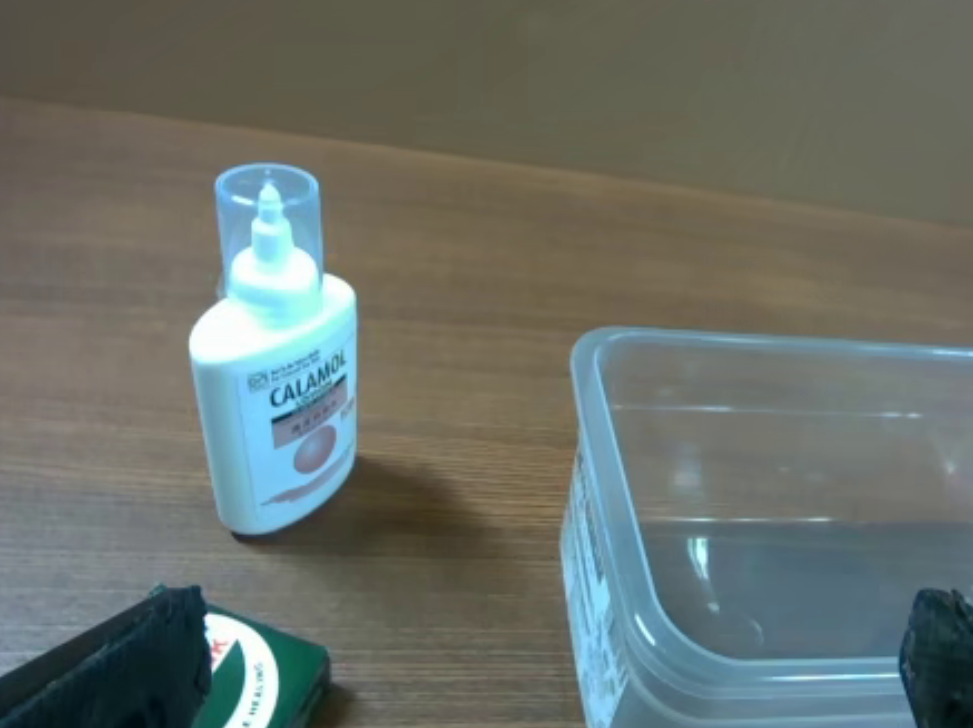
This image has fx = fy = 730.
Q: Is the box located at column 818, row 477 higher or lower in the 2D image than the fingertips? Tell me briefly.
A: In the 2D image, the box located at column 818, row 477 appears higher than the fingertips.
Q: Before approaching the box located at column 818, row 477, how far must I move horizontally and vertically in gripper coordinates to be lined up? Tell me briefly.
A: Move 4.2 inches right and 3.9 inches down.
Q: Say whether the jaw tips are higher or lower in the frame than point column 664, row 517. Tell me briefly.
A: The jaw tips are lower in the frame.
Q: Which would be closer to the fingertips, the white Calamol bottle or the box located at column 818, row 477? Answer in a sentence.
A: When the white Calamol bottle and the box located at column 818, row 477 are compared by distance to the fingertips, the closer is the white Calamol bottle.
